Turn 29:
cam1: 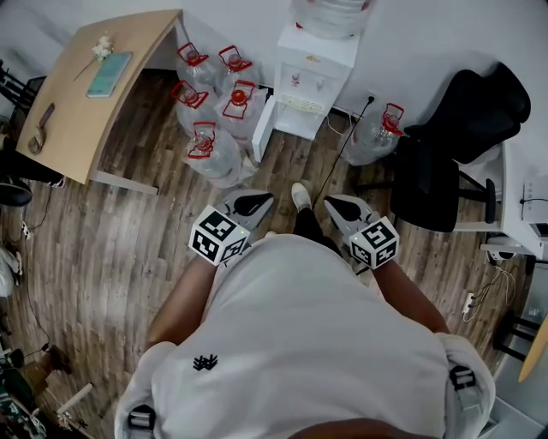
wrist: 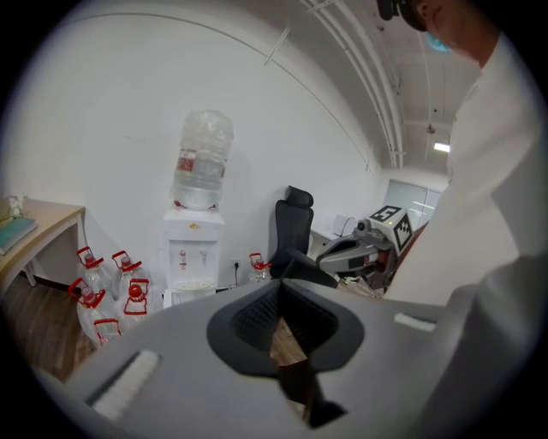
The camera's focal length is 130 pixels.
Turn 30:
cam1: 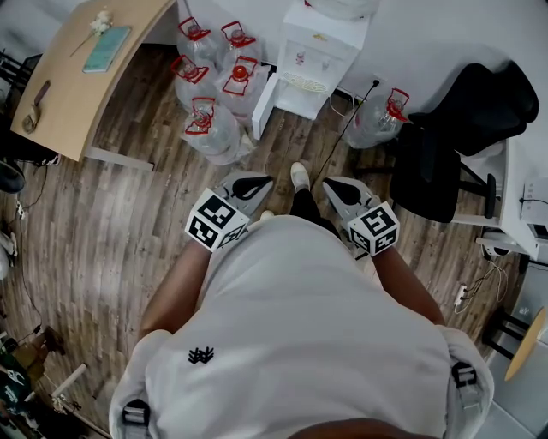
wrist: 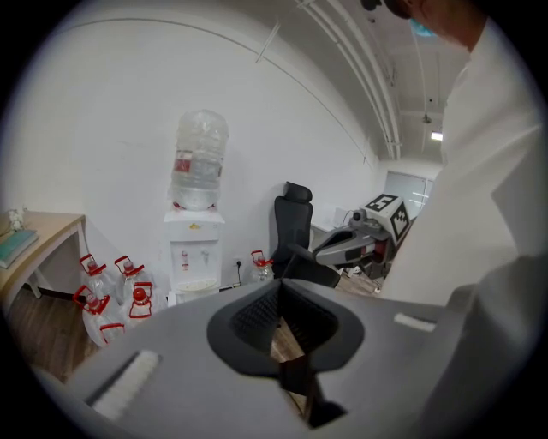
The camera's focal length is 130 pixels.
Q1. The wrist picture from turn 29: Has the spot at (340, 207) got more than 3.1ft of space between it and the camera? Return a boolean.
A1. true

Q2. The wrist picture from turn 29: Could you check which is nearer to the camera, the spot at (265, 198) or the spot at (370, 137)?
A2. the spot at (265, 198)

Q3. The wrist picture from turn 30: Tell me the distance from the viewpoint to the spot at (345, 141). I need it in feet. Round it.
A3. 5ft

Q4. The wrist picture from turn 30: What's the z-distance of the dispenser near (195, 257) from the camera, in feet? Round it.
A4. 2ft

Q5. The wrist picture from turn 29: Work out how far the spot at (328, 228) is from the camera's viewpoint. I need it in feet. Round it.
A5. 6ft

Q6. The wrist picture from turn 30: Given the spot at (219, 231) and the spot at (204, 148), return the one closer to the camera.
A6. the spot at (204, 148)

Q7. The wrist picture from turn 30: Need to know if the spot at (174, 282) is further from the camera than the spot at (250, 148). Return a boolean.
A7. false

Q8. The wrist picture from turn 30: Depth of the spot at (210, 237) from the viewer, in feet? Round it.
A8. 2ft

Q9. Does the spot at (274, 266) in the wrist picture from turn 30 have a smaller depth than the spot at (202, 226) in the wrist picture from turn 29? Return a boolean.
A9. false

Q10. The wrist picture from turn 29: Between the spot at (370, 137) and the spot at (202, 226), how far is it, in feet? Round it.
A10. 11ft

